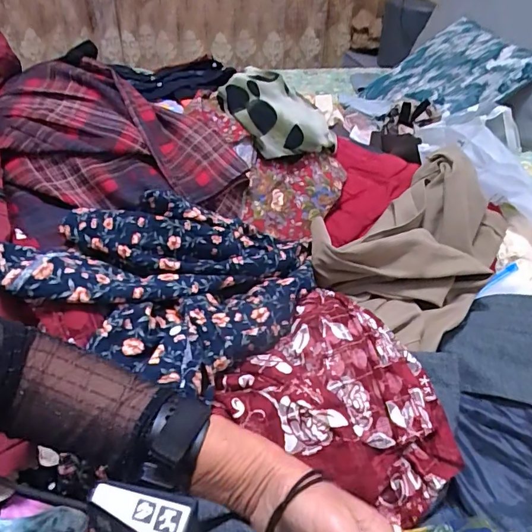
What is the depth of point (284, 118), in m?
0.703
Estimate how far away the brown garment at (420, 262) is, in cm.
64.1
